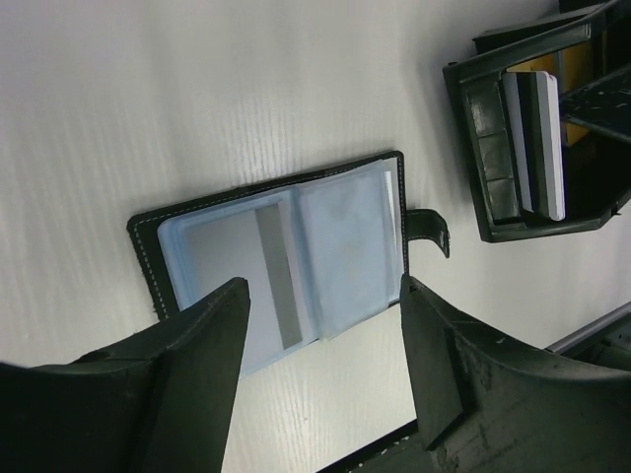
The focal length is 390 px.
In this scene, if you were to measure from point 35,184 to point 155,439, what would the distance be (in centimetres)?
13.2

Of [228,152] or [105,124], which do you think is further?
[228,152]

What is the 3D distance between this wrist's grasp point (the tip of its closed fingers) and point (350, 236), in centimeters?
7.9

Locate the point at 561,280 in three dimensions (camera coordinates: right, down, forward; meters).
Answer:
(0.241, 0.043, 0.382)

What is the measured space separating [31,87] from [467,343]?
0.569ft

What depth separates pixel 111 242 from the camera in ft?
0.56

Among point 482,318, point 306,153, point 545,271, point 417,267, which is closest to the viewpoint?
point 306,153

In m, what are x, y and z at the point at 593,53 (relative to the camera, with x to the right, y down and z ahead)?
(0.200, -0.135, 0.279)

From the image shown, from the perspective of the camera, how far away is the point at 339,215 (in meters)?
0.22

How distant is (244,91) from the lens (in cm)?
18.3

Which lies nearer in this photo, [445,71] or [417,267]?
[445,71]

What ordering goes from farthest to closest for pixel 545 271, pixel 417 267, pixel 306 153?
pixel 545 271 > pixel 417 267 > pixel 306 153

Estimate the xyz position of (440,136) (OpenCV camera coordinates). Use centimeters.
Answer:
(7.9, -6.6, 25.2)

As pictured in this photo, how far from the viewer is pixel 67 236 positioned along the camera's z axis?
0.530ft

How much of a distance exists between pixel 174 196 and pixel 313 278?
8.6cm

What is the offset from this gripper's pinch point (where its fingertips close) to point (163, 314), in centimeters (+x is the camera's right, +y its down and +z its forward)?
(-7.5, 1.8, 3.2)

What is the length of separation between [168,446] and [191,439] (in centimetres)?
1.3

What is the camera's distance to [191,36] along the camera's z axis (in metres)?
0.17

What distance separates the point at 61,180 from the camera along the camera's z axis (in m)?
0.16

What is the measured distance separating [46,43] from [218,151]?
7.5cm

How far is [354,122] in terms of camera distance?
21.8 centimetres

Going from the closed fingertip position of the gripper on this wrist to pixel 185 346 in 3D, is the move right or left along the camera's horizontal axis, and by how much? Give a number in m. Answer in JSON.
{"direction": "left", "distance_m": 0.030}

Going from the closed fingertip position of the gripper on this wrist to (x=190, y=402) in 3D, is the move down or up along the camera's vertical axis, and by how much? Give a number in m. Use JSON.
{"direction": "down", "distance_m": 0.018}

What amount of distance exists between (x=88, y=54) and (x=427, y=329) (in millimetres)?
162

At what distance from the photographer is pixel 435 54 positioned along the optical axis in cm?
23.4

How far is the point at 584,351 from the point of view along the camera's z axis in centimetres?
42.7

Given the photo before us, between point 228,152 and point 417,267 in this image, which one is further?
point 417,267
